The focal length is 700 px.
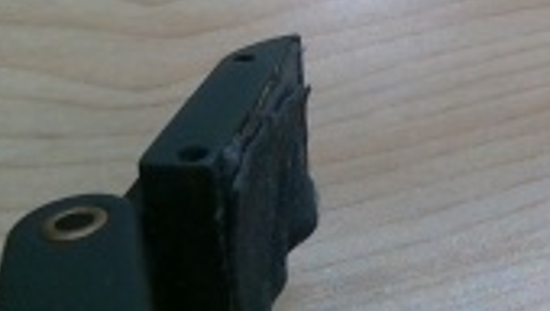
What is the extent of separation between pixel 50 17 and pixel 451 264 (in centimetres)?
9.9

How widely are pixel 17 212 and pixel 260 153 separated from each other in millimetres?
69

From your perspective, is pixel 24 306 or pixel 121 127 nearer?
pixel 24 306

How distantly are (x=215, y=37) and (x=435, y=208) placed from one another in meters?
0.062

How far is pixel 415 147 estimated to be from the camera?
0.143 metres

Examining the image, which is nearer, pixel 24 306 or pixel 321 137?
pixel 24 306

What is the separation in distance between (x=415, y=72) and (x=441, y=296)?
53mm

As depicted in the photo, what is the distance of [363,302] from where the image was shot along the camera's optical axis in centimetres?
12.4

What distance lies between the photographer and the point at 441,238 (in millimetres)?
131

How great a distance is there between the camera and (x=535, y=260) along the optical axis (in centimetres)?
12.8

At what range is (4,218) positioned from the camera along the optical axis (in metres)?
0.134

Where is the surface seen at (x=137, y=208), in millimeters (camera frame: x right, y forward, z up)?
(-13, 75, -5)

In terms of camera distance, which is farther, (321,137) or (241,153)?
(321,137)

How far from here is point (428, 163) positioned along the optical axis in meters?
0.140

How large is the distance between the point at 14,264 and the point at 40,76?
89 mm

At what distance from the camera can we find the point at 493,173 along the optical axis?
13.9 cm

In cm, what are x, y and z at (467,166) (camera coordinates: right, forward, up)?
(3.9, 14.0, -0.3)

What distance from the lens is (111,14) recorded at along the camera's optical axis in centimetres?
16.2

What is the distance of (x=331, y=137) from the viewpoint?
144mm

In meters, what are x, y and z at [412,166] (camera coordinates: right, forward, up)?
(0.028, 0.140, -0.002)

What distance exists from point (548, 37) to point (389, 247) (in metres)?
0.072
